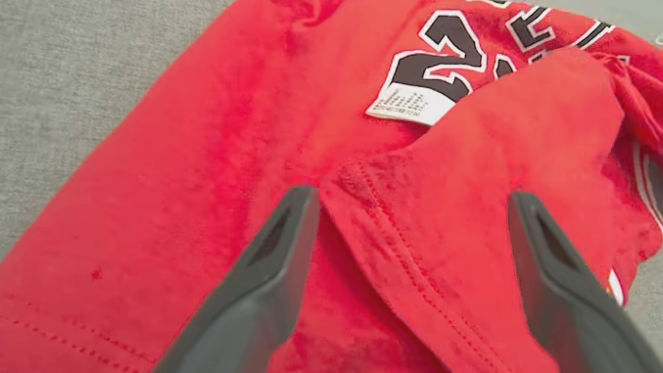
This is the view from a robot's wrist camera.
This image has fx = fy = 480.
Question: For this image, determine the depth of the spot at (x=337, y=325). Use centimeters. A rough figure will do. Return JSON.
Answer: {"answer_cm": 17}

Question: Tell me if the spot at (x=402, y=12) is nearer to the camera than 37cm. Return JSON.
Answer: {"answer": true}

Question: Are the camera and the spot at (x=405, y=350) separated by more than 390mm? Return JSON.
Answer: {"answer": false}

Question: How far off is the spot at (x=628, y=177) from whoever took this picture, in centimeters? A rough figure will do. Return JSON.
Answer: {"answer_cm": 26}

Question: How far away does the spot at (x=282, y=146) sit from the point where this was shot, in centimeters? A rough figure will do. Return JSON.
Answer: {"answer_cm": 19}

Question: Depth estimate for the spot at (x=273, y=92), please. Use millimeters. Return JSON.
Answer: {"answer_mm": 203}

